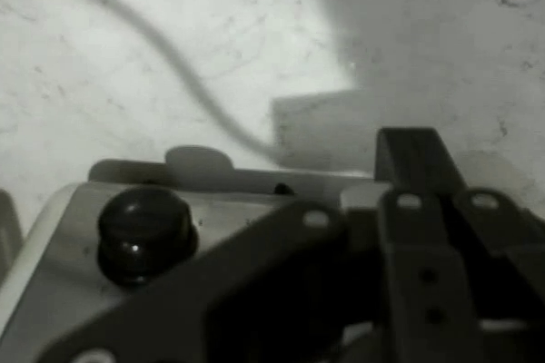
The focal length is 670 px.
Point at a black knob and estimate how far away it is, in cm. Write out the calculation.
Position in the image: (145, 236)
Endpoints: (97, 249), (192, 217)
Size in the image = √((192 − 97)² + (249 − 217)²) = 100 px
Physical size ≈ 2.8 cm
Distance = focal length × physical size ÷ size in the image = 670 × 2.8 ÷ 100 = 18.8 cm
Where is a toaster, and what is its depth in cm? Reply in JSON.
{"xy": [53, 316], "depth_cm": 18.5}
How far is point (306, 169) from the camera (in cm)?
24.2
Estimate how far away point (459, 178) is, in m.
0.141
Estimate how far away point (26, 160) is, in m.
0.259
